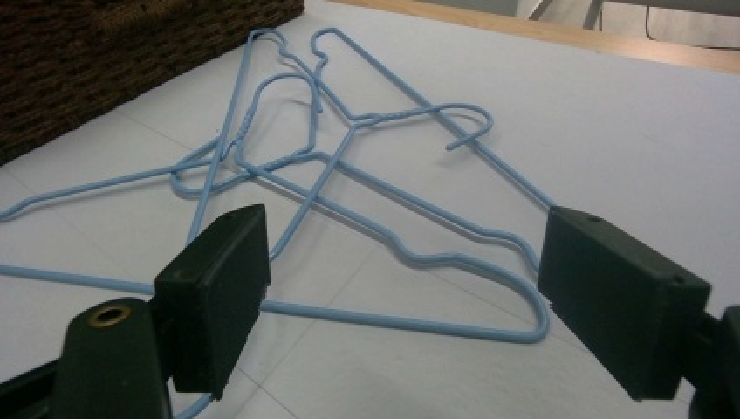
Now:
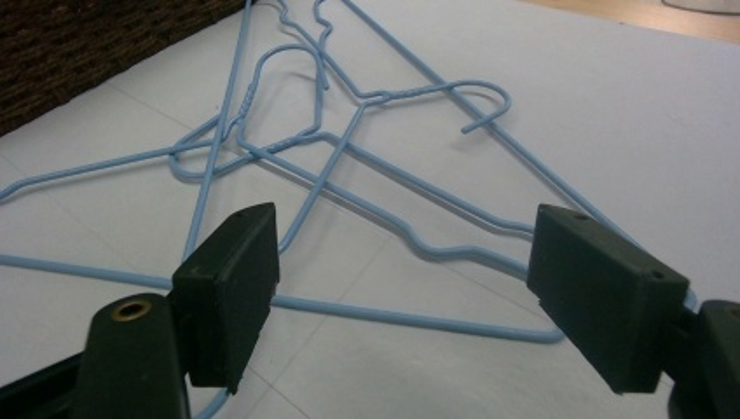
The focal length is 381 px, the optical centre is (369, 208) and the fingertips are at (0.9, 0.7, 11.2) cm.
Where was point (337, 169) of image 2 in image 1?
[328, 184]
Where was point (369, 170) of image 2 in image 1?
[358, 185]
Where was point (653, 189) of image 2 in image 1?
[630, 200]
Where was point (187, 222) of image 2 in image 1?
[184, 235]
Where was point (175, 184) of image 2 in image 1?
[175, 200]
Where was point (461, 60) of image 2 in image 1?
[447, 86]
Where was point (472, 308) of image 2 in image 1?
[455, 311]
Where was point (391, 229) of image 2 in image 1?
[379, 239]
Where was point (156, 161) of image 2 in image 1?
[158, 179]
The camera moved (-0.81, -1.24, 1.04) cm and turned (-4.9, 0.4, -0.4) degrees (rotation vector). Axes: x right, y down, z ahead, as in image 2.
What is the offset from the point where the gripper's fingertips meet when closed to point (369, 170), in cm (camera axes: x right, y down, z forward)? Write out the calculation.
Same point in image 1: (358, 185)
Lens distortion: small
With the camera's turn undone = (358, 185) rotated by (4.9, -0.4, 0.4) degrees = (356, 152)
Disparity in y = 152 − 170 = -18 px
Pixels from centre = 152 − 208 = -56 px
Depth = (focal length × move down − pixels from centre × move ahead) ÷ disparity = (381 × (-1.24) − (-56) × 1.04) ÷ (-18) = (-472.44 − (-58.24)) ÷ (-18) = -414.2 ÷ (-18) = 23.0 cm
Right of the camera = (x − centre x) × depth ÷ focal length = (369 − 369) × 23.0 ÷ 381 = 0.0 cm
Down from the camera = (y − centre y) × depth ÷ focal length = (170 − 208) × 23.0 ÷ 381 = -2.3 cm
From the fingertips = (right, down, depth) − fingertips = (0.0, -2.3, 23.0) − (0.9, 0.7, 11.2) = (-0.9, -3.0, 11.8) cm
If I closed now, would that point be between the fingertips? no
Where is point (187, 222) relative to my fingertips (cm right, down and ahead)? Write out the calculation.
Same point in image 1: (184, 235)
Lens distortion: small
With the camera's turn undone = (184, 235) rotated by (4.9, -0.4, 0.4) degrees = (181, 201)
Disparity in y = 201 − 222 = -21 px
Pixels from centre = 201 − 208 = -7 px
Depth = (focal length × move down − pixels from centre × move ahead) ÷ disparity = (381 × (-1.24) − (-7) × 1.04) ÷ (-21) = (-472.44 − (-7.28)) ÷ (-21) = -465.16 ÷ (-21) = 22.2 cm
Right of the camera = (x − centre x) × depth ÷ focal length = (187 − 369) × 22.2 ÷ 381 = -10.6 cm
Down from the camera = (y − centre y) × depth ÷ focal length = (222 − 208) × 22.2 ÷ 381 = 0.8 cm
From the fingertips = (right, down, depth) − fingertips = (-10.6, 0.8, 22.2) − (0.9, 0.7, 11.2) = (-11.5, 0.1, 11.0) cm
If I closed now, would that point be between the fingertips? no
